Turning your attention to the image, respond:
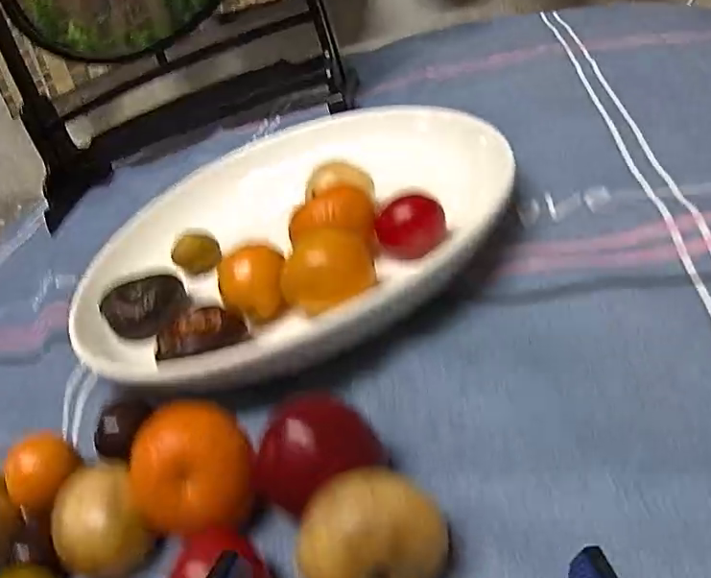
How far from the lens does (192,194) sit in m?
0.41

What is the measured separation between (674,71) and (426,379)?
344 mm

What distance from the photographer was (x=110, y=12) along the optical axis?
0.54 m

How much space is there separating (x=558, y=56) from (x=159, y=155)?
435 millimetres

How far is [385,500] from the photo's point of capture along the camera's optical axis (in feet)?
0.47

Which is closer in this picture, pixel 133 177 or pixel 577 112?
pixel 577 112

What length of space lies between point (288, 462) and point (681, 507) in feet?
0.38

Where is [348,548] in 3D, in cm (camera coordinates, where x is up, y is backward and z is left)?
(-6.4, -13.7, 0.2)

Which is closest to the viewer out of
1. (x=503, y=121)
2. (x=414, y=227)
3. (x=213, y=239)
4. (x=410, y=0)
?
(x=414, y=227)

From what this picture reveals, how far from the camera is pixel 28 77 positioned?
1.914 feet

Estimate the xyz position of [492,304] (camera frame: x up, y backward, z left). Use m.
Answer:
(-0.006, -0.240, -0.056)

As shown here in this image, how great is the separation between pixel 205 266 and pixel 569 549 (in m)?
0.26

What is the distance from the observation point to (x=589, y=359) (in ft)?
0.65

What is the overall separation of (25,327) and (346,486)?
35.6cm

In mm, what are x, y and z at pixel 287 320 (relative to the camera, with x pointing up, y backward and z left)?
(-14, -274, 32)

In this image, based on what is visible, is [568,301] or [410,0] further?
[410,0]

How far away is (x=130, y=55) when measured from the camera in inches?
22.43

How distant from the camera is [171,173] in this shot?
1.853 ft

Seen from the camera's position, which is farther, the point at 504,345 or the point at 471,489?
the point at 504,345

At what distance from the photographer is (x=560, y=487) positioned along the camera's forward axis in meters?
0.16

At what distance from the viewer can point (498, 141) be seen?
30.1 centimetres

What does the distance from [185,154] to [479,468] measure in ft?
1.72

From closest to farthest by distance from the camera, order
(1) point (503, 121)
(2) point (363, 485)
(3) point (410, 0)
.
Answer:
(2) point (363, 485) → (1) point (503, 121) → (3) point (410, 0)
